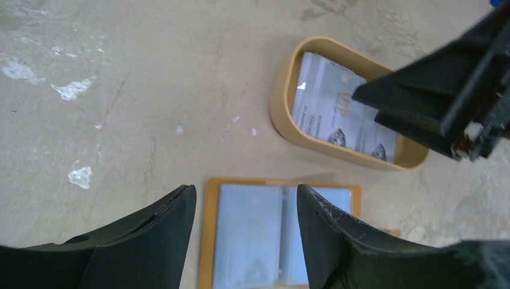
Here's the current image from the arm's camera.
The tan tray at pixel 411,153 — how far ahead of the fingertips along the approach axis? [cm] A rough figure will do.
Answer: Still 12 cm.
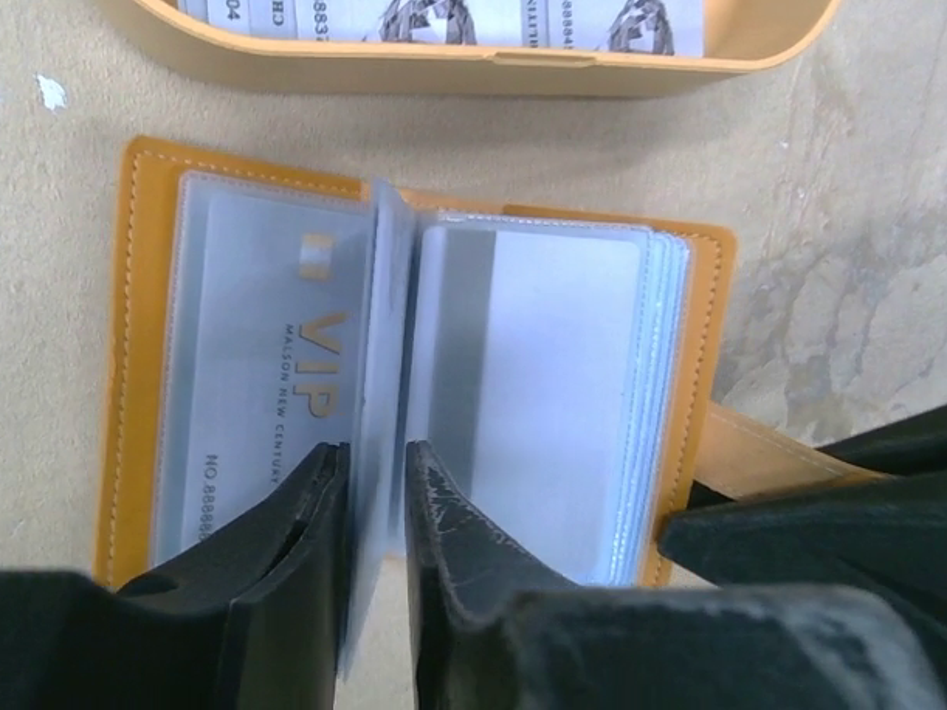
The tan tray at pixel 772,3 — how far ahead of the fingertips along the approach axis? [cm] A rough figure will do.
Answer: Still 11 cm.
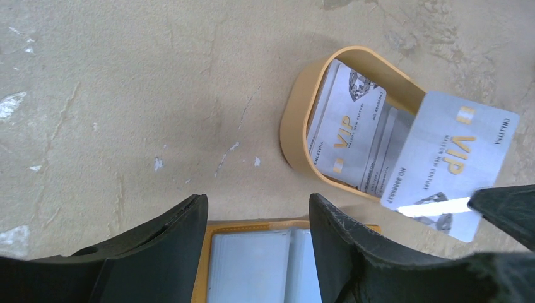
The tan tray at pixel 405,94 — how far ahead of the fingertips along the approach axis? [cm] A rough figure will do.
Answer: Still 12 cm.
